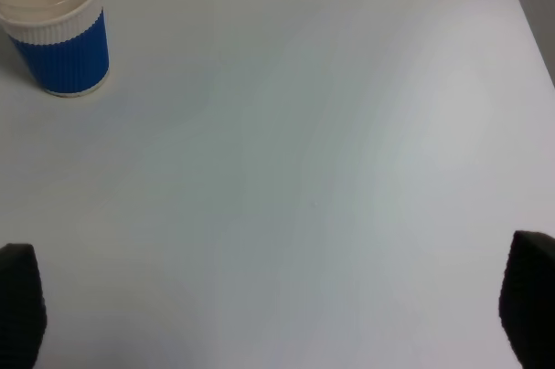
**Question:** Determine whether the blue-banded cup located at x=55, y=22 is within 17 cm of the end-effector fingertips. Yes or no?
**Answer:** no

